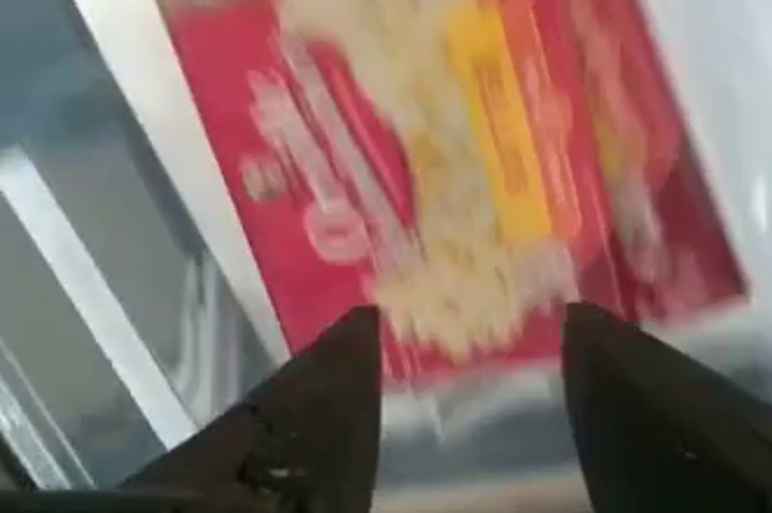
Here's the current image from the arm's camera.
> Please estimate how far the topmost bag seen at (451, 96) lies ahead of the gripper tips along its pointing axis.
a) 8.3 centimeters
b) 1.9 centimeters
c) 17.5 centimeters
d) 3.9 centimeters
a
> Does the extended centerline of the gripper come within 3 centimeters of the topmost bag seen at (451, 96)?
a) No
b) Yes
b
